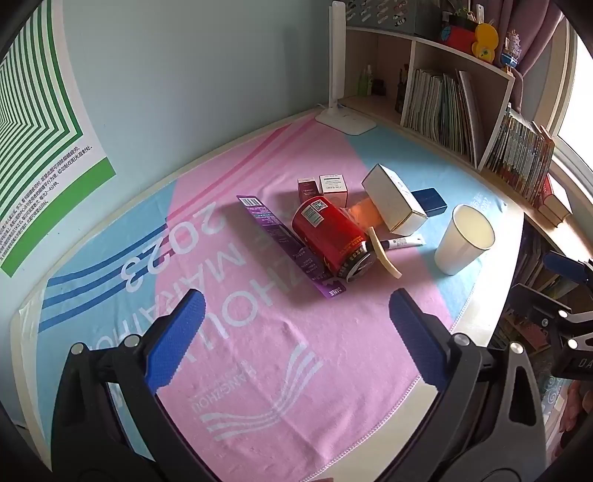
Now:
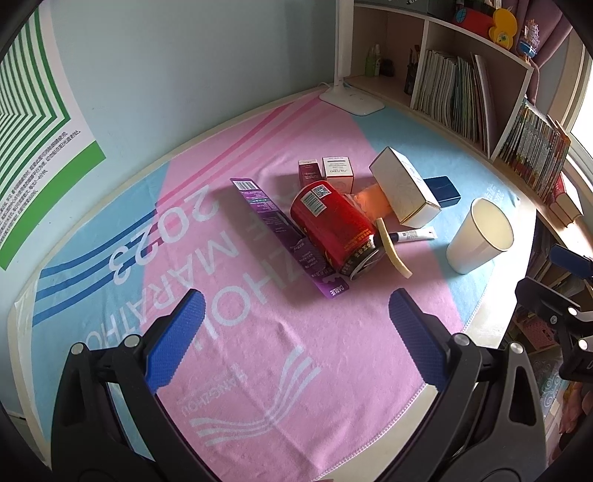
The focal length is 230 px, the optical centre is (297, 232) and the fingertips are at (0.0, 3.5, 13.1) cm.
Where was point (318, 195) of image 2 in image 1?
[317, 209]
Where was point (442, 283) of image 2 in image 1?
[431, 283]
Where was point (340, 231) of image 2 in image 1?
[336, 240]
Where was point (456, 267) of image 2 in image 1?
[443, 269]
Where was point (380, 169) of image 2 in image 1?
[371, 184]
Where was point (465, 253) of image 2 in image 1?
[450, 255]
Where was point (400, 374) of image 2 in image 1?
[396, 366]
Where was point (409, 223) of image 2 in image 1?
[398, 231]
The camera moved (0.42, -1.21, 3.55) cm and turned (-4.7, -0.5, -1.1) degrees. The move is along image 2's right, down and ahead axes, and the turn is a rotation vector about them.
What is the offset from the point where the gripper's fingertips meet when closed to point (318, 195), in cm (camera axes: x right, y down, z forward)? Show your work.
Match in image 1: (317, 209)
Lens distortion: small
Corrected for the turn = (317, 209) rotated by (4.7, 0.5, 1.1) degrees = (320, 190)
Parallax in y = 190 − 195 = -5 px, too small to triangulate
Depth ≈ 25.3 cm
Right of the camera = (x − centre x) × depth / focal length = (318 − 297) × 25.3 / 230 = 2.3 cm
Down from the camera = (y − centre y) × depth / focal length = (195 − 232) × 25.3 / 230 = -4.1 cm
From the fingertips = (right, down, depth) − fingertips = (2.3, -4.1, 25.3) − (0.0, 3.5, 13.1) = (2.3, -7.6, 12.2) cm
Between the fingers? no
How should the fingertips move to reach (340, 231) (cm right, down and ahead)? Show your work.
Match in image 1: (336, 240)
Lens distortion: small
Corrected for the turn = (336, 240) rotated by (4.7, 0.5, 1.1) degrees = (338, 222)
Parallax in y = 222 − 231 = -9 px, too small to triangulate
Depth ≈ 23.2 cm
Right of the camera = (x − centre x) × depth / focal length = (340 − 297) × 23.2 / 230 = 4.3 cm
Down from the camera = (y − centre y) × depth / focal length = (231 − 232) × 23.2 / 230 = -0.1 cm
From the fingertips = (right, down, depth) − fingertips = (4.3, -0.1, 23.2) − (0.0, 3.5, 13.1) = (4.3, -3.6, 10.1) cm
Between the fingers? no
